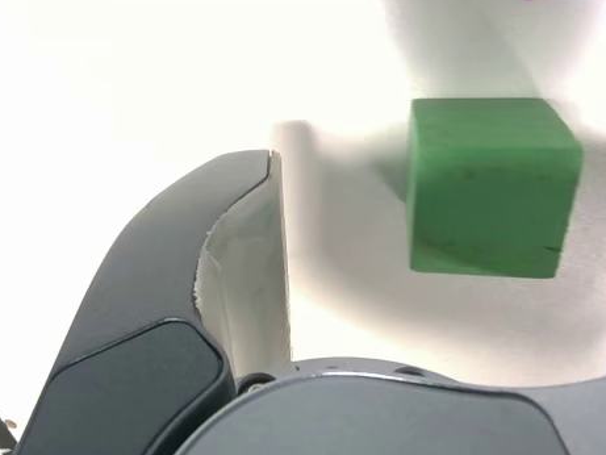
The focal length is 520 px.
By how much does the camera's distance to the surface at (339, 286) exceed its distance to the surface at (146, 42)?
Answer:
1.7 in
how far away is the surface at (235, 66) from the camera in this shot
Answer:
6.5 in
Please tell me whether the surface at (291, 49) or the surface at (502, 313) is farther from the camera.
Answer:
the surface at (502, 313)
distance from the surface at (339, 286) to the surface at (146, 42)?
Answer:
4.6 in
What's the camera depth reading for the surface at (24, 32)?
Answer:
6.6 in
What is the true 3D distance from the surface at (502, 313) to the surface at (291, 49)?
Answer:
5.0 in
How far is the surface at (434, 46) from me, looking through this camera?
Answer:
6.0 in
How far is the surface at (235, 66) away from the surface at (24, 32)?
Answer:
3.0 in
